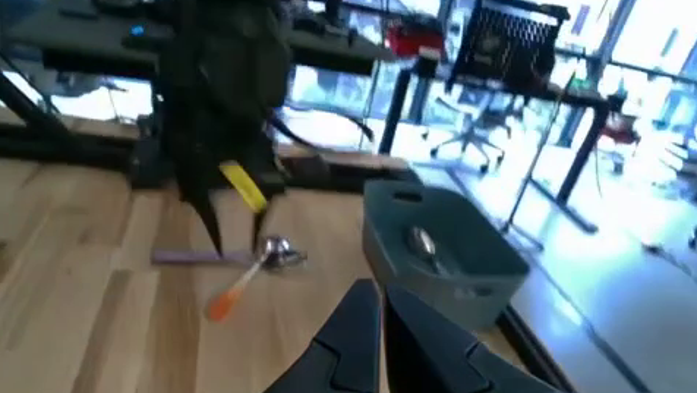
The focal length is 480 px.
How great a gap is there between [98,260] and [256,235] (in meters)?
0.162

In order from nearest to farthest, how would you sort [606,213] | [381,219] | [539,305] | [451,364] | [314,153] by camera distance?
[451,364], [381,219], [314,153], [539,305], [606,213]

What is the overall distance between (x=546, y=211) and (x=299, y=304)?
3149mm

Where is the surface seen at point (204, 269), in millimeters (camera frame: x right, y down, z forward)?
(-154, 78, 502)

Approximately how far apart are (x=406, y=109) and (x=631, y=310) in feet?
6.871

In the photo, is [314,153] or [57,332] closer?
[57,332]

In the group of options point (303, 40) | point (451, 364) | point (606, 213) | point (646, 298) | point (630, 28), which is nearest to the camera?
point (451, 364)

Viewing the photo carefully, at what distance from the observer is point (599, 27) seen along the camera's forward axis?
13.501ft

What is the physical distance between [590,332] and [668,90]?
3.384 metres

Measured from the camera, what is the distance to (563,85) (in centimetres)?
264.3

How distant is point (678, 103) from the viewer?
4512 mm

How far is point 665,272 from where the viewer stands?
9.287ft

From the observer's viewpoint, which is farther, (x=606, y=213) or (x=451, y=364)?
(x=606, y=213)

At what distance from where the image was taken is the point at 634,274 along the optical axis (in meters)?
2.707

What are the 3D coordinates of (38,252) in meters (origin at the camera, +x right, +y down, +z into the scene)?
(-0.311, 0.057, 0.466)

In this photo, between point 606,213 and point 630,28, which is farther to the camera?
point 630,28

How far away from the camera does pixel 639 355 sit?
2.030 metres

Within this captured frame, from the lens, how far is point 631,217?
11.616 feet

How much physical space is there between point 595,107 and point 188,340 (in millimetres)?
2959

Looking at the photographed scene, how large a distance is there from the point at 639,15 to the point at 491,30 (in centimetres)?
262.7

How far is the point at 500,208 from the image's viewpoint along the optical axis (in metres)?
3.117

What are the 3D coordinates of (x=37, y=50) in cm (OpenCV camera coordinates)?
(-59.2, -27.6, 90.1)

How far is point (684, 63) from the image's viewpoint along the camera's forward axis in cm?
437.3
